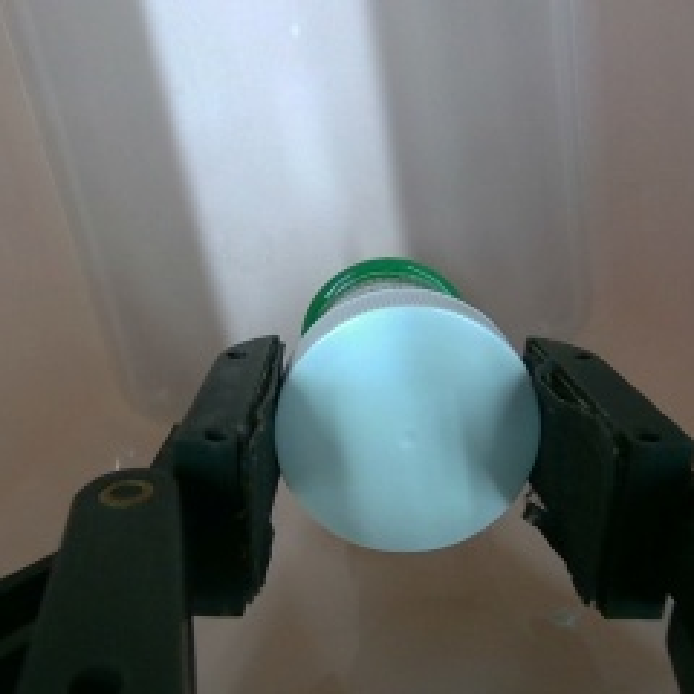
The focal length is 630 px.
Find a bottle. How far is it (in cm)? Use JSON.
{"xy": [406, 432], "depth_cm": 8.8}
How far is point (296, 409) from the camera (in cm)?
8.7
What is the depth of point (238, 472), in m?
0.072
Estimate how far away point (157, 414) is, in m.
0.186
